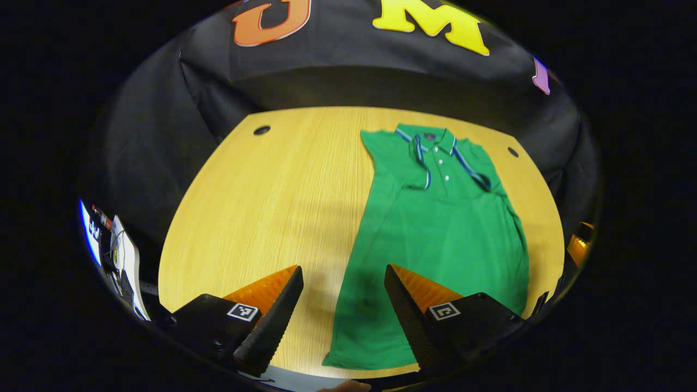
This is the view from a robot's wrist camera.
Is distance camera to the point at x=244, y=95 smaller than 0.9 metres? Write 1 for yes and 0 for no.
1
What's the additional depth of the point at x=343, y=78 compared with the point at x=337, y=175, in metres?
0.06
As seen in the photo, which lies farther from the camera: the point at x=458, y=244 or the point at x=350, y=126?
point at x=350, y=126
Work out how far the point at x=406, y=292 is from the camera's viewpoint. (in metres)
0.10
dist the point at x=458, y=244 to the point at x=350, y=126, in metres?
0.39
